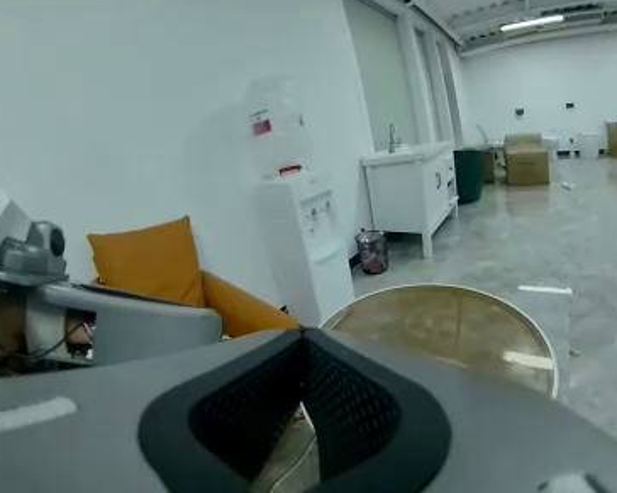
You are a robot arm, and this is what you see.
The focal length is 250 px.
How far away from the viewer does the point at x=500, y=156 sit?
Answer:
roughly 345.7 centimetres
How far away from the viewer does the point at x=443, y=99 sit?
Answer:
roughly 331.5 centimetres
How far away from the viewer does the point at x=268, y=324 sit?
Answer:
roughly 68.4 centimetres
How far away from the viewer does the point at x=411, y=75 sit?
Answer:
roughly 274.6 centimetres
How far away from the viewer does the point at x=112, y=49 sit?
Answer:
roughly 67.4 centimetres
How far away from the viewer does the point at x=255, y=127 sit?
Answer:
roughly 105.2 centimetres
